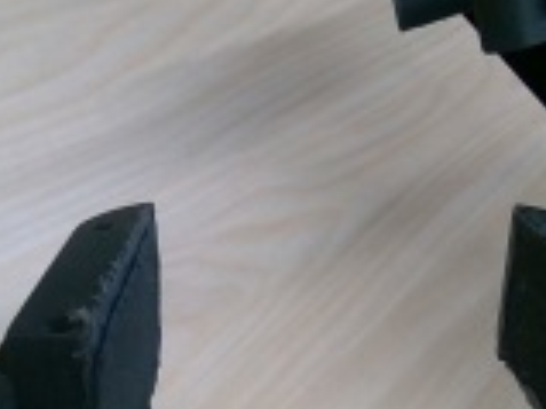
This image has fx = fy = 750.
The distance from the camera to the spot at pixel 496,369 is 34.5 cm.
Taking depth into account, the spot at pixel 39,1 and the spot at pixel 8,70 are 4.5 cm apart.
The spot at pixel 410,60 has a depth from the camera of 44.5 cm.
